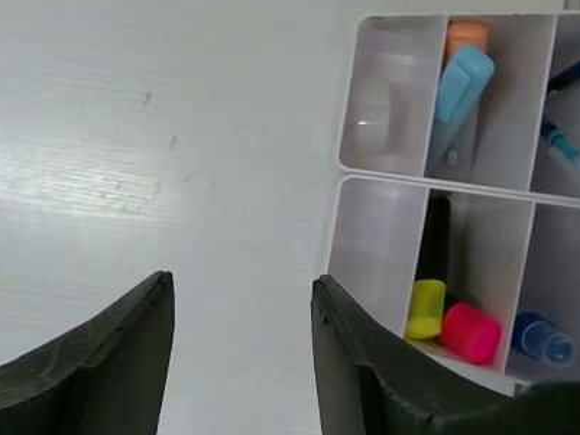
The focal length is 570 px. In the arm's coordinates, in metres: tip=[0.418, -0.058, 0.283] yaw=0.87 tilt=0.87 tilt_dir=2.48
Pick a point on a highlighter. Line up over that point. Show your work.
Highlighter: at (428, 295)
Spot straight below the gripper: (275, 237)
Offset right in the image ≈ 0.093 m
Offset up in the image ≈ -0.030 m
Image right, in the arm's axes = (cos(yaw), sin(yaw)) = (cos(0.87), sin(0.87)) = (0.645, 0.764)
Image up, in the arm's axes = (-sin(yaw), cos(yaw)) = (-0.764, 0.645)
Move = offset right × image right + offset up × image up = 0.093 × (0.645, 0.764) + (-0.030) × (-0.764, 0.645) = (0.083, 0.052) m
Goal = tip + move = (0.418, -0.058) + (0.083, 0.052) = (0.501, -0.006) m
Length of the move = √(0.083² + 0.052²) = 0.098 m
Lined up before moving (within 0.02 m)? 0.098 ≥ 0.02, so no
